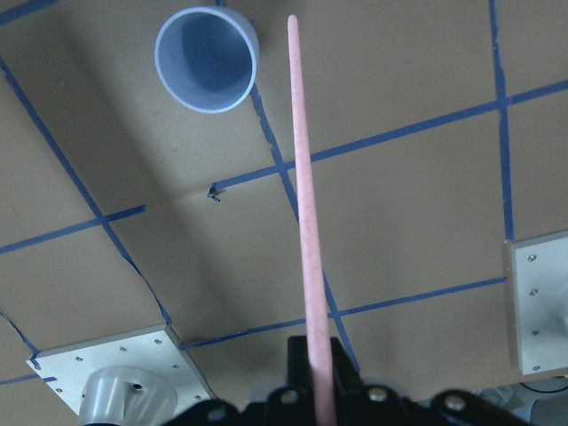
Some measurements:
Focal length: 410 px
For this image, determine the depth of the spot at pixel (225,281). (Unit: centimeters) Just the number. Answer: 56.9
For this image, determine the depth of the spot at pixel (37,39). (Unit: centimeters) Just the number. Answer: 41.1
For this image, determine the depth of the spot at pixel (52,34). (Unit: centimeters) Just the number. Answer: 40.8
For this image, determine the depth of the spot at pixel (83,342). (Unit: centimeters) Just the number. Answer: 63.9
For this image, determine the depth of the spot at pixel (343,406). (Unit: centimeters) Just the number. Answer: 11.2
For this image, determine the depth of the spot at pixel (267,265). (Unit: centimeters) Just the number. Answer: 55.1
